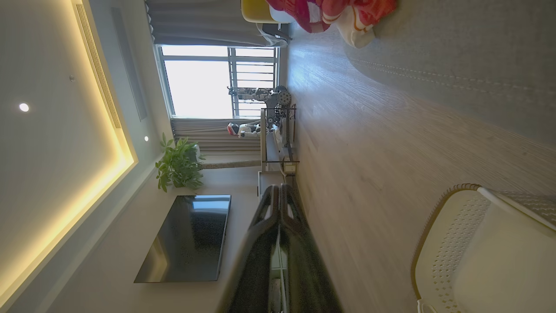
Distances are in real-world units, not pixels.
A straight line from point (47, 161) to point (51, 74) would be 37.9 in long.
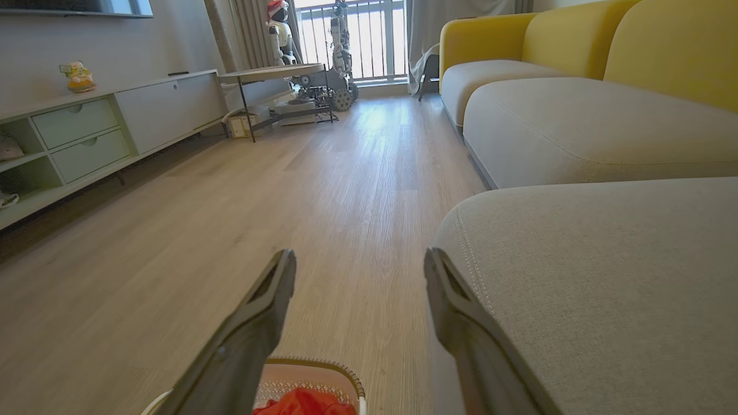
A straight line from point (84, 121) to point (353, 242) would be 52.5 in long.
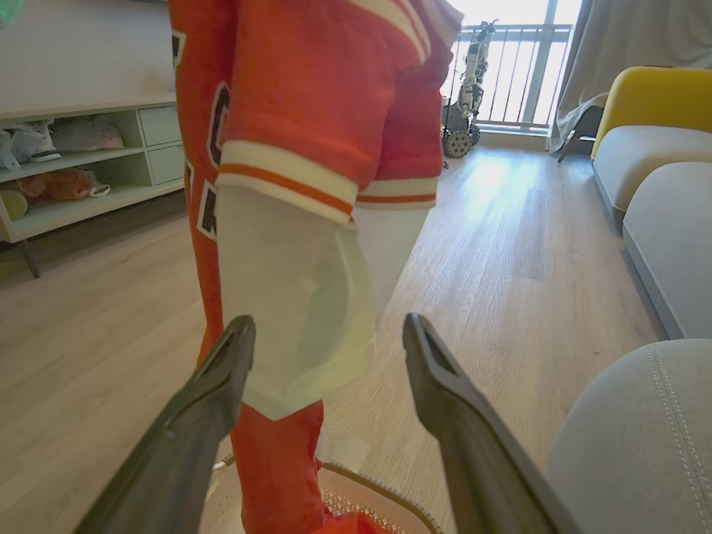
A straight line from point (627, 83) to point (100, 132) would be 110.1 in long.
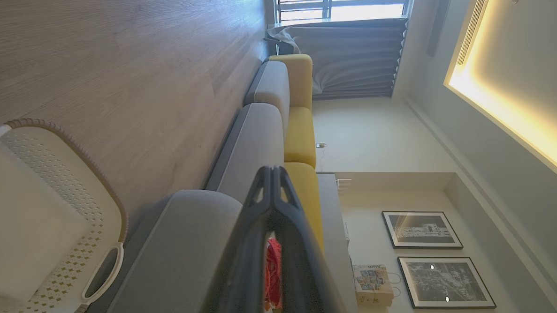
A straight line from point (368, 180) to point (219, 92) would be 73.9 in long.
